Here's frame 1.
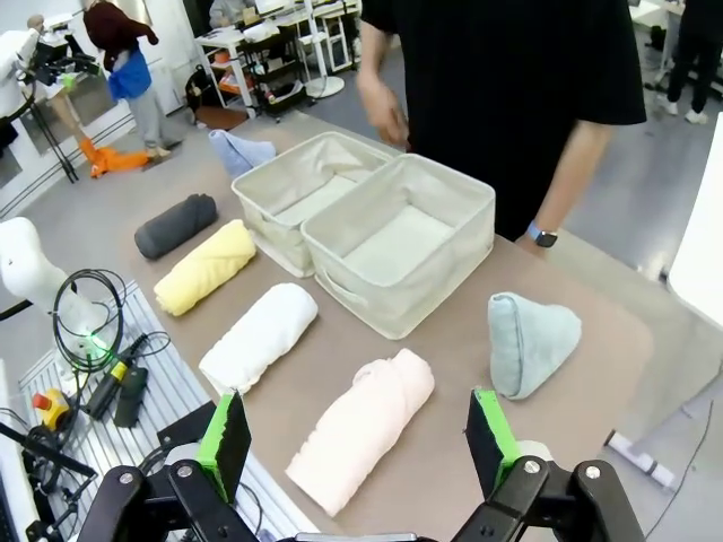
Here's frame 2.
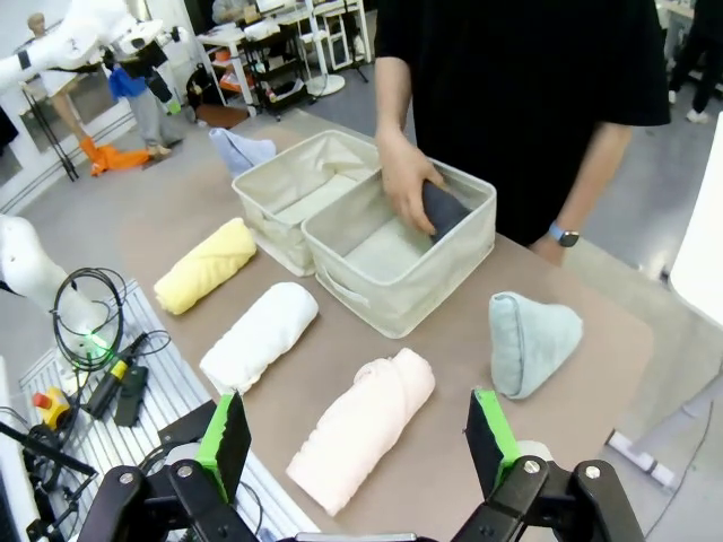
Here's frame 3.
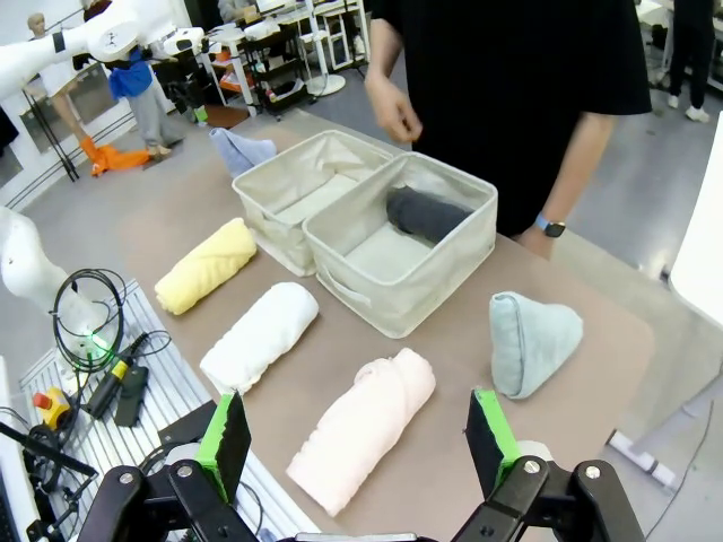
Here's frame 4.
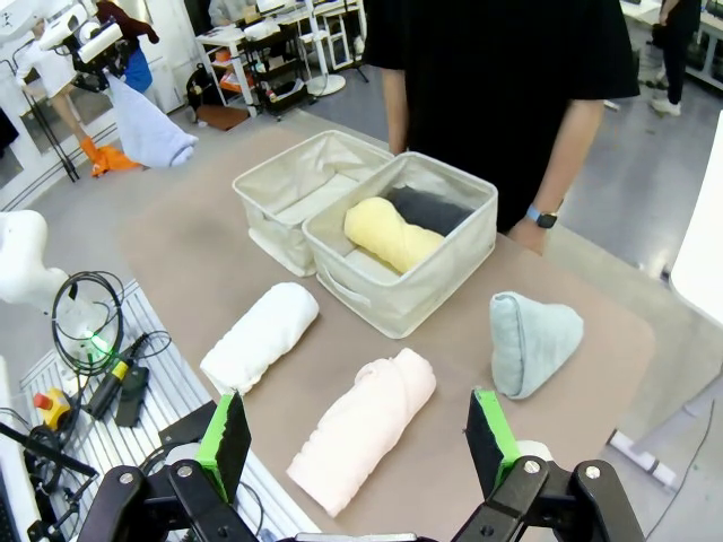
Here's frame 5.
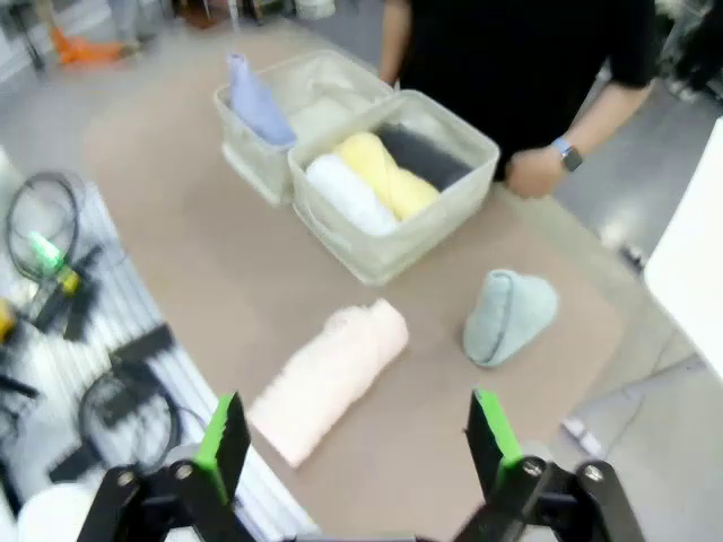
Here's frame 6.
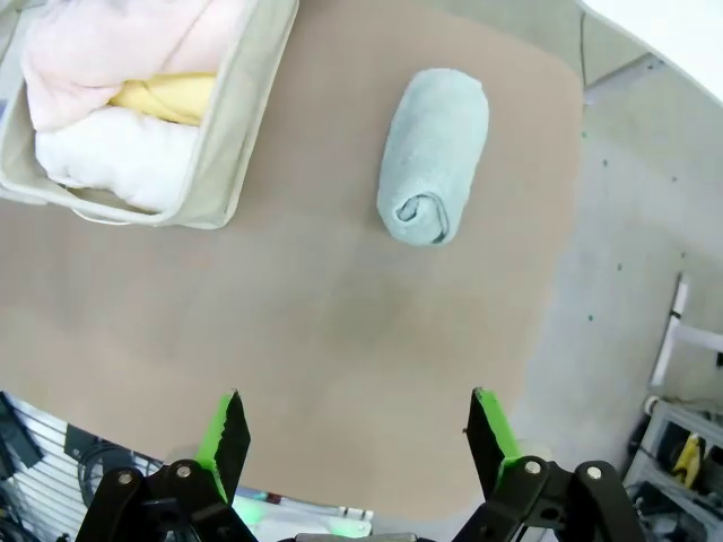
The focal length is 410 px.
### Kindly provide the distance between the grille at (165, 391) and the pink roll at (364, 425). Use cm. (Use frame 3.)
Approximately 55.4 cm

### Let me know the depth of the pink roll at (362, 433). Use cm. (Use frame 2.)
Approximately 49.5 cm

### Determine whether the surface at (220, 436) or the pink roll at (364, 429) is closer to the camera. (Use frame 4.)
The surface at (220, 436)

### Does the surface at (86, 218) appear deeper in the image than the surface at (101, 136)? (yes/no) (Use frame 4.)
No

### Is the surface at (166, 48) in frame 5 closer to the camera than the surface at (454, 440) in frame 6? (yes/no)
No

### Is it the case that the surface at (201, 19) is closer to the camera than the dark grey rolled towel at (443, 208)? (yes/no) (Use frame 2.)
No

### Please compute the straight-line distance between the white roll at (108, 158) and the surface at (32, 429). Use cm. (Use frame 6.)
Approximately 59.6 cm

